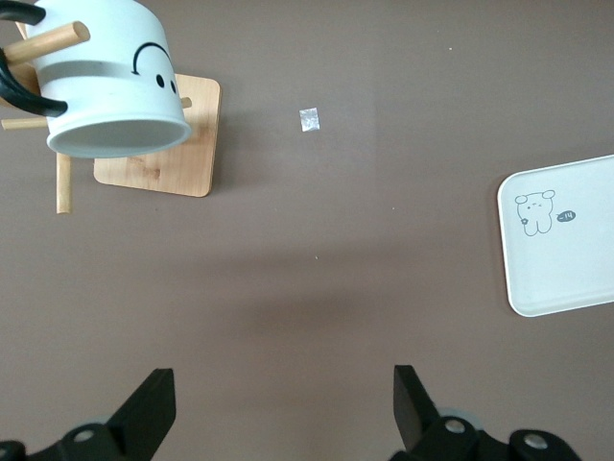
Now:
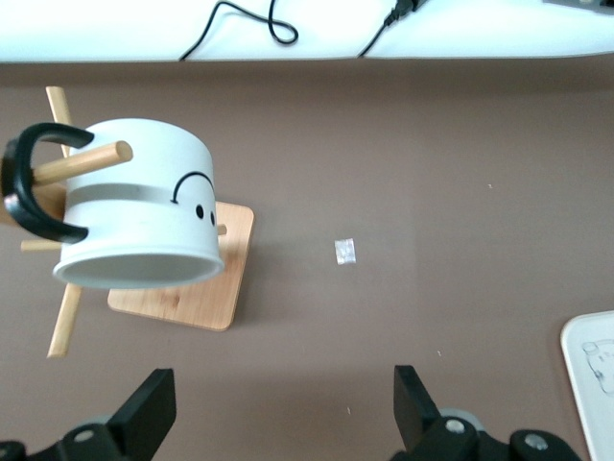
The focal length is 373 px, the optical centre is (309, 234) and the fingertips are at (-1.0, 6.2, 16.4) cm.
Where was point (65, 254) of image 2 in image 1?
[52, 127]
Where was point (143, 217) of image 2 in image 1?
[110, 89]
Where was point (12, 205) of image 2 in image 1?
out of view
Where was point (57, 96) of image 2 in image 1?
out of view
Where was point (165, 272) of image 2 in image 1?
[139, 138]
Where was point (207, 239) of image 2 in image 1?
[171, 106]
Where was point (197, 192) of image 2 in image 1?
[154, 62]
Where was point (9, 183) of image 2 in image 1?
out of view
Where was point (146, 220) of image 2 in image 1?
[113, 91]
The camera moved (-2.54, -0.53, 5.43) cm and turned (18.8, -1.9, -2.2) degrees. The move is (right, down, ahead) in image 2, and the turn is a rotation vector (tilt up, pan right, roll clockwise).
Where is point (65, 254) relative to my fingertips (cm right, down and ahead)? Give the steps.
Match in image 1: (52, 127)
Lens distortion: small, but the shift is too small to rely on once the turn is undone
Estimated depth ~ 19.9 cm
Right of the camera ~ -13.2 cm
Down from the camera ~ 1.1 cm
Offset = (right, down, depth) - fingertips = (-13.2, 1.1, 19.9) - (-1.0, 6.2, 16.4) = (-12.2, -5.1, 3.5) cm
Is that point where the fingertips would close? no
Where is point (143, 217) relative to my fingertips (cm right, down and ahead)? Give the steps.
Match in image 1: (110, 89)
Lens distortion: small
Without the rotation = (110, 89) rotated by (-18.8, 1.9, 2.2) degrees = (142, 213)
Parallax in y = 213 - 217 = -4 px, too small to triangulate
Estimated depth ~ 20.0 cm
Right of the camera = (x - centre x) * depth / focal length = (143 - 309) * 20.0 / 373 = -8.9 cm
Down from the camera = (y - centre y) * depth / focal length = (217 - 234) * 20.0 / 373 = -0.9 cm
Offset = (right, down, depth) - fingertips = (-8.9, -0.9, 20.0) - (-1.0, 6.2, 16.4) = (-7.9, -7.1, 3.6) cm
Is that point where the fingertips would close? no
